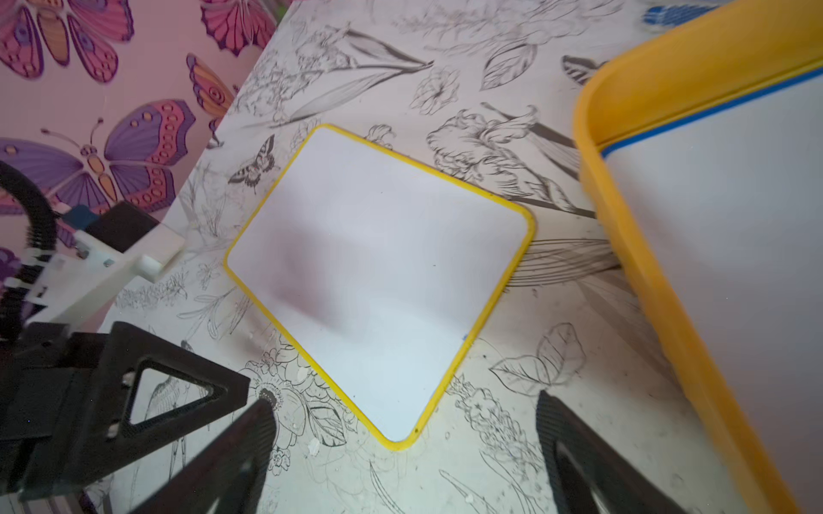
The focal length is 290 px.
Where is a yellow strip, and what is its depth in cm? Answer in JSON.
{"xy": [395, 445], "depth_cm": 22.4}
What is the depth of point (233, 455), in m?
0.074
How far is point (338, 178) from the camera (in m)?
0.340
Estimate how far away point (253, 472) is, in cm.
8.4
